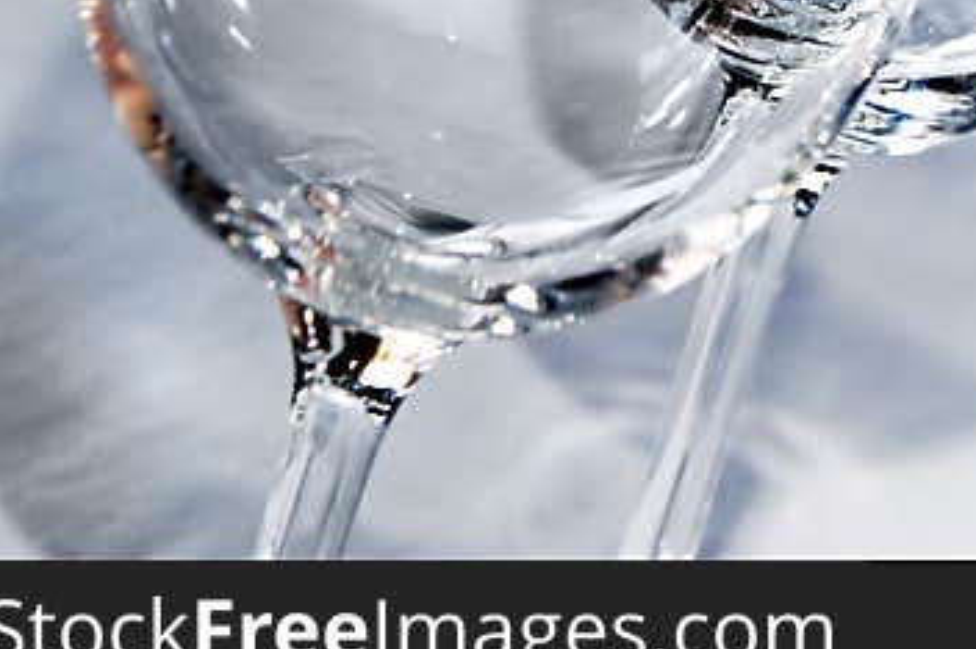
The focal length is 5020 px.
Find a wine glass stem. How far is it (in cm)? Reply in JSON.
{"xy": [713, 384], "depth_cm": 55.0}
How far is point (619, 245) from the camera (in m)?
0.46
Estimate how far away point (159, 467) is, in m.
0.55
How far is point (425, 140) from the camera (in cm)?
44.9
